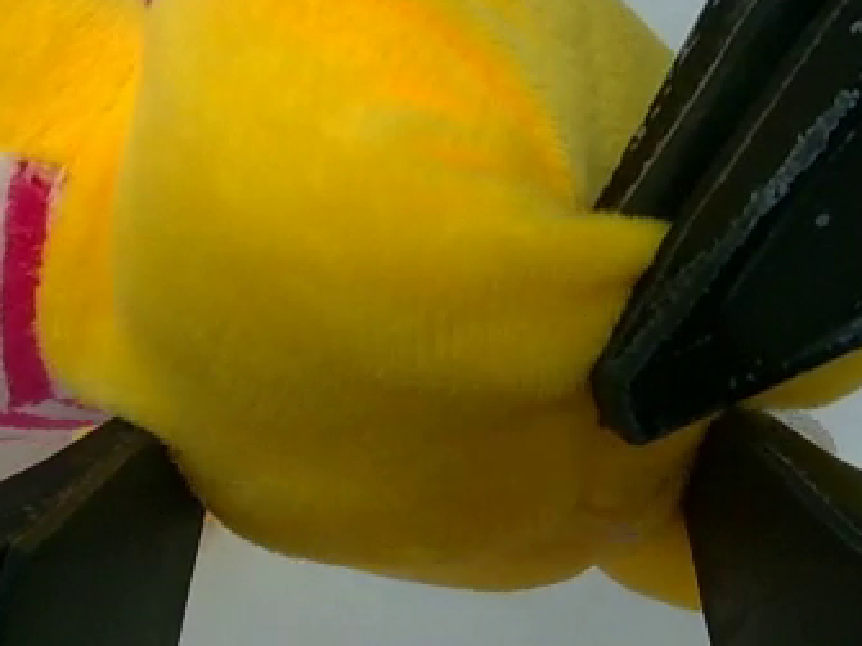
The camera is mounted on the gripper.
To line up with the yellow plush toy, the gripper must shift left.
